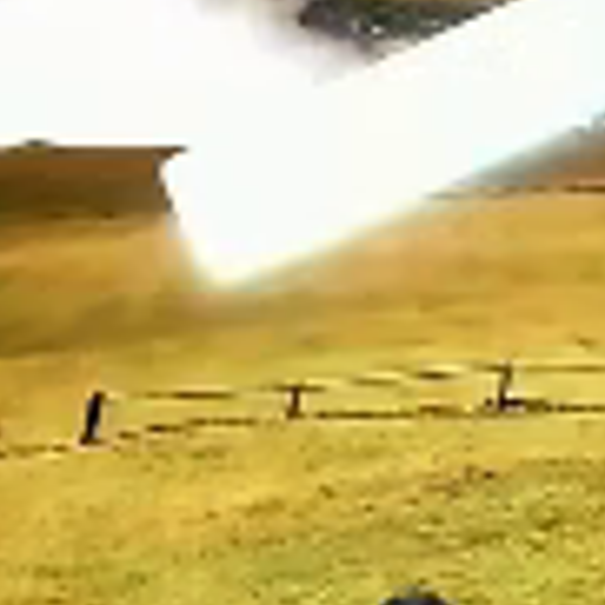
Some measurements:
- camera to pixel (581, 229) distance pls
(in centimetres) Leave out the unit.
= 57.2
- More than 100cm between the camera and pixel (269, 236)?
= no
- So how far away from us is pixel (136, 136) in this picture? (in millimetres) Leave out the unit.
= 591
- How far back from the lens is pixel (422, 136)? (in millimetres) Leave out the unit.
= 586
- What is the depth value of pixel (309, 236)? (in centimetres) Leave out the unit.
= 57.5
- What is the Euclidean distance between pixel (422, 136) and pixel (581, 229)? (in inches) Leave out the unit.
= 2.6
